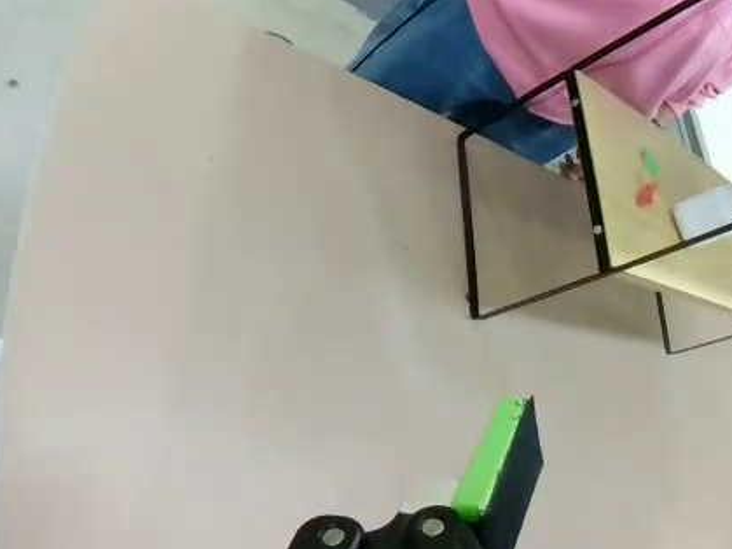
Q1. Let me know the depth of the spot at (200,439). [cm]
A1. 44.7

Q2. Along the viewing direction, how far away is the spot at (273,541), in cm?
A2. 46.4

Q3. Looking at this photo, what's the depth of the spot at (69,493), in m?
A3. 0.351

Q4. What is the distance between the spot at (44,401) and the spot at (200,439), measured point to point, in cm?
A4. 12.5

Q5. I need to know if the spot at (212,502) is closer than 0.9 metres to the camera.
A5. Yes

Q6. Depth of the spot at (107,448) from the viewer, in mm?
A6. 385

